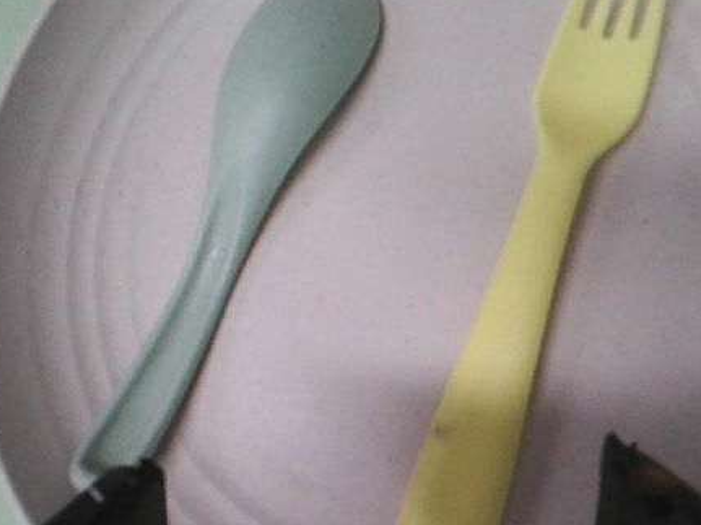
tool tip to the small teal-green utensil along axis = 11.5 cm
end effector line-up move for the small teal-green utensil = left: 1.8 cm; up: 6.0 cm
EE-frame delta to the fork = right: 5.3 cm; up: 5.3 cm; forward: 10.4 cm
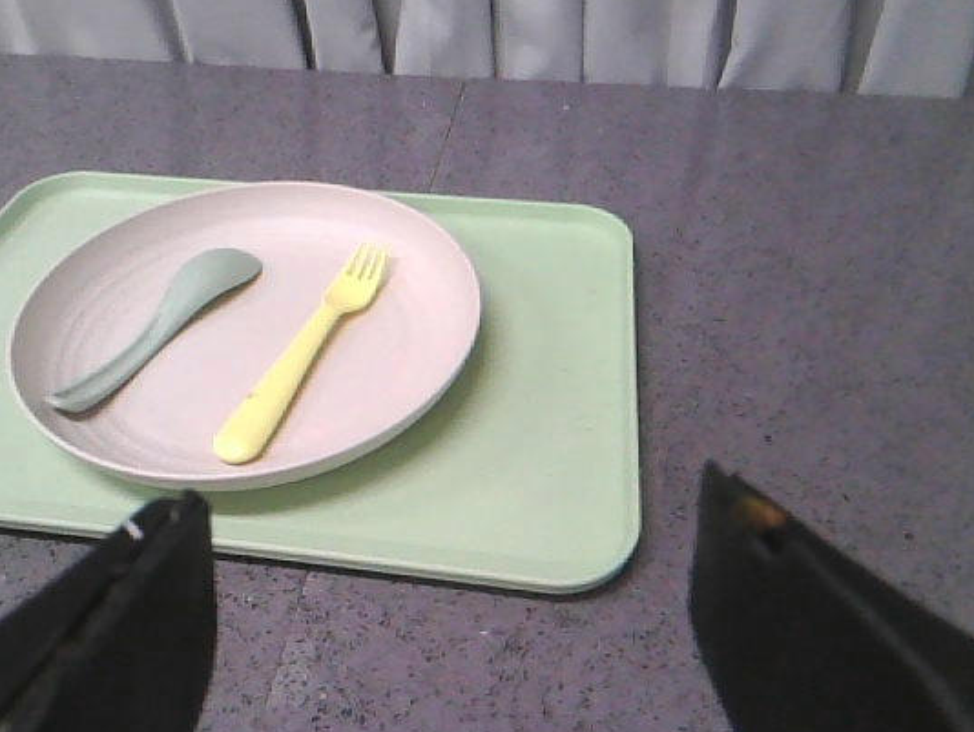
tool tip to the fork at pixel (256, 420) along axis = 26.5 cm
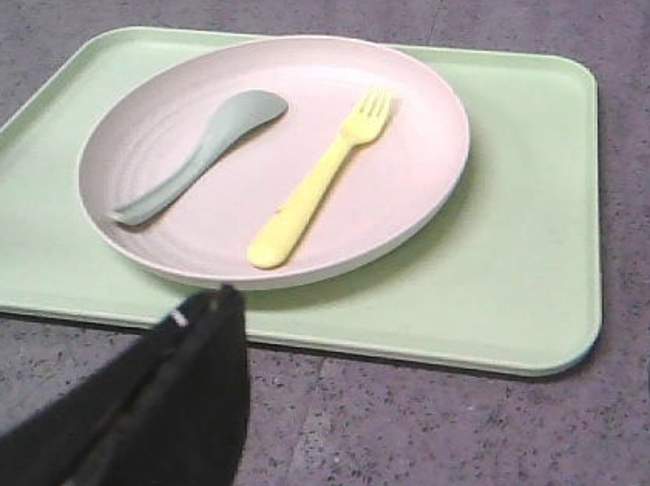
tool tip to the fork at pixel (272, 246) along axis = 26.4 cm
